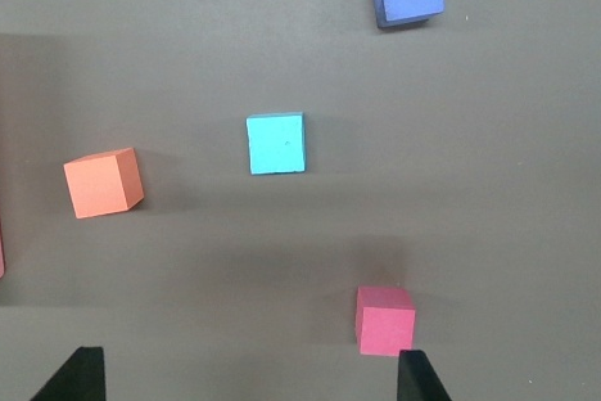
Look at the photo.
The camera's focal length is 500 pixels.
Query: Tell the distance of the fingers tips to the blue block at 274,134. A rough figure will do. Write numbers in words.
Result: thirty-seven centimetres
